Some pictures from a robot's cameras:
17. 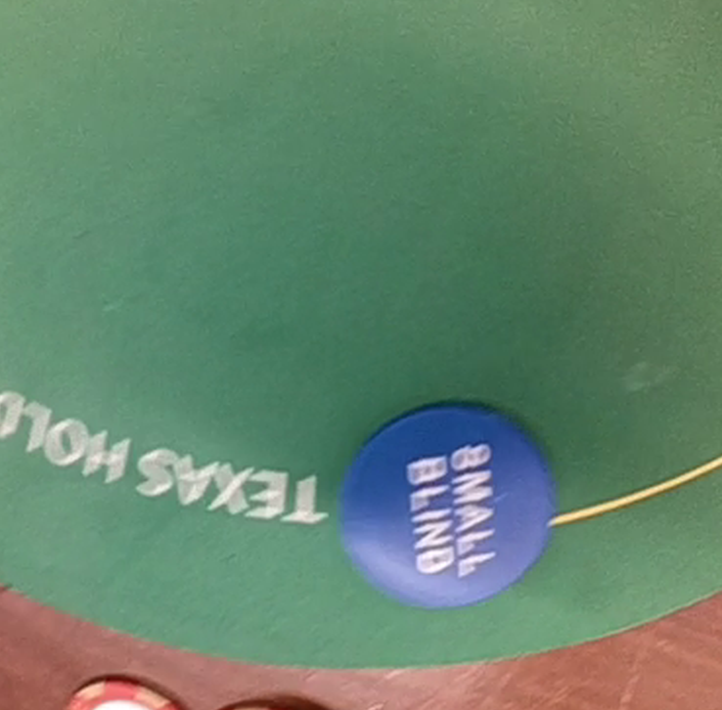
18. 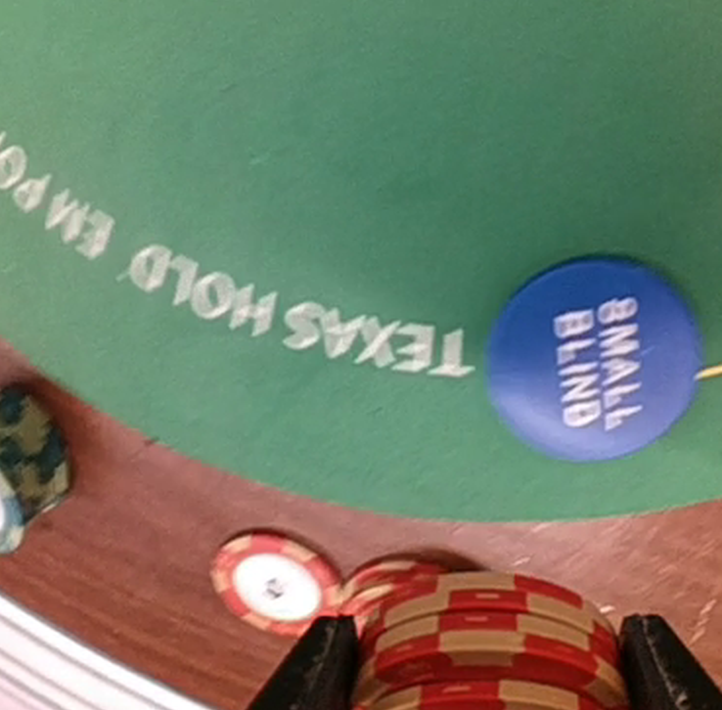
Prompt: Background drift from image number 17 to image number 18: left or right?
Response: Right.

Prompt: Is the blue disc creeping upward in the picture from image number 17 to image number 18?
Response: Yes.

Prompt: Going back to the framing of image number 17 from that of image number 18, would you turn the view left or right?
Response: Right.

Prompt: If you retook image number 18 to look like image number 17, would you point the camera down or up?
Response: Up.

